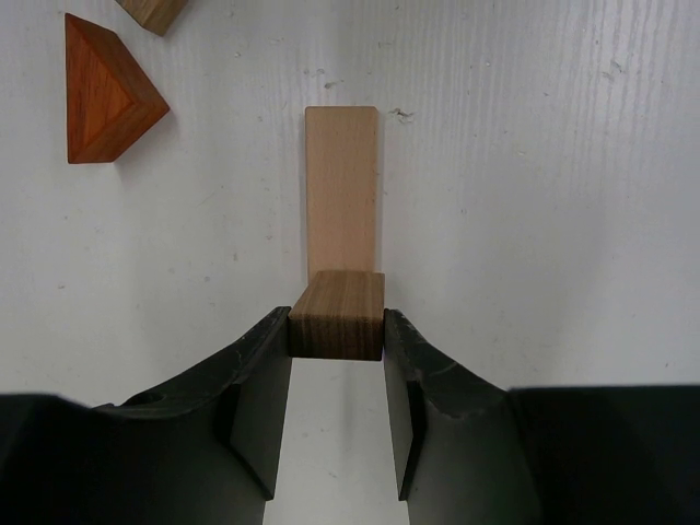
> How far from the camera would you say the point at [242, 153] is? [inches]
~7.8 inches
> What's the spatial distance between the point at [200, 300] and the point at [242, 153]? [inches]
~3.1 inches
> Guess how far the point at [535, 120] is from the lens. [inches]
~7.1 inches
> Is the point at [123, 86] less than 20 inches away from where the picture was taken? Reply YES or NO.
YES
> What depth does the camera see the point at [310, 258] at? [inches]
~7.6 inches
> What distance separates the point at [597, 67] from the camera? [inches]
~6.8 inches
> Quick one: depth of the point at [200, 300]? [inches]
~8.7 inches
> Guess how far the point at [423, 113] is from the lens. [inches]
~7.3 inches
